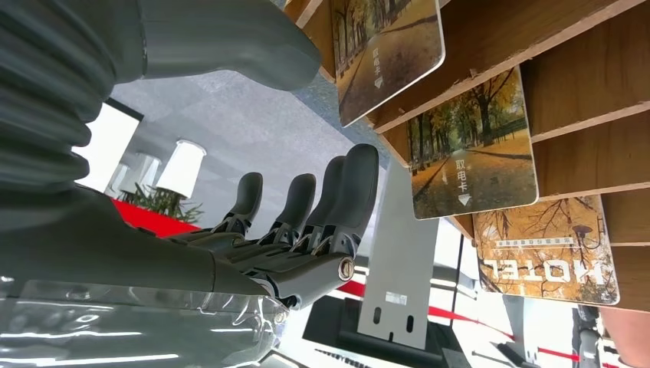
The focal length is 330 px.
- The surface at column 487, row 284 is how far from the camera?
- 14.3 centimeters
